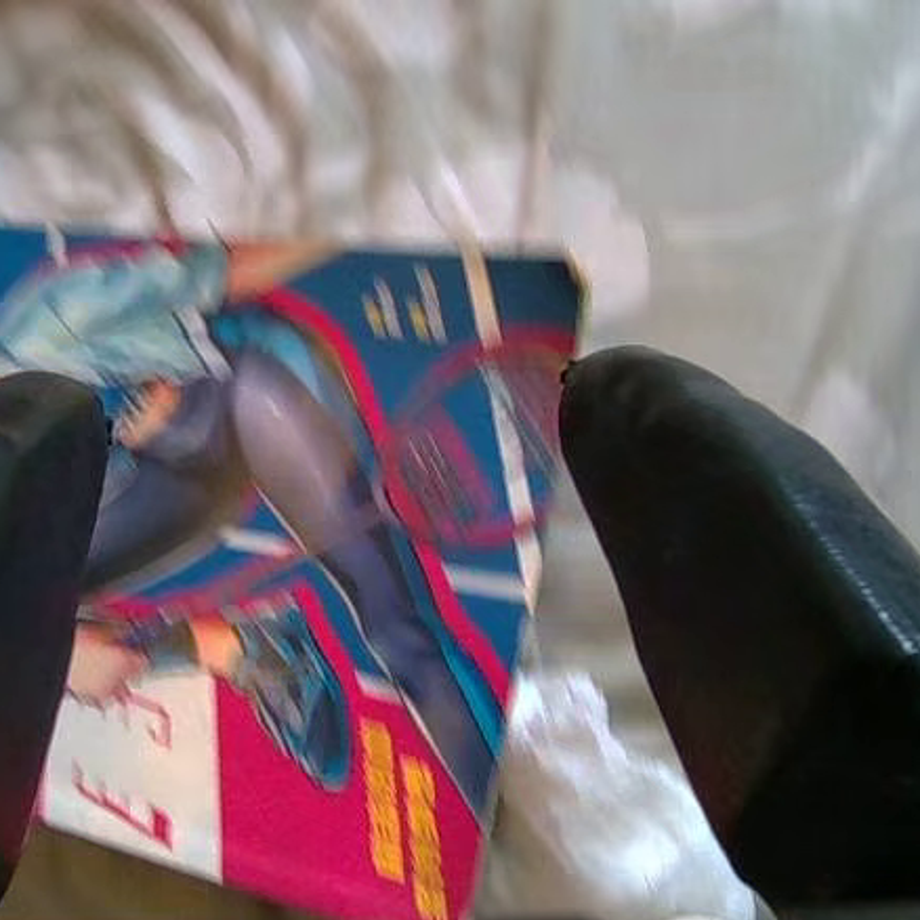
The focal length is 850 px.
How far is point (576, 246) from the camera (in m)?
0.201
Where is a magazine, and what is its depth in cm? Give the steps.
Location: (314, 568)
Endpoints: (73, 830), (196, 242)
Size in pixels = sqrt((196 - 73)^2 + (830 - 242)^2) = 601 px
Real size: about 13.9 cm
Distance from the camera = focal length * real size / size in pixels = 850 * 13.9 / 601 = 19.7 cm
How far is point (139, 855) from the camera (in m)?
0.187
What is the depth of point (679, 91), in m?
0.206
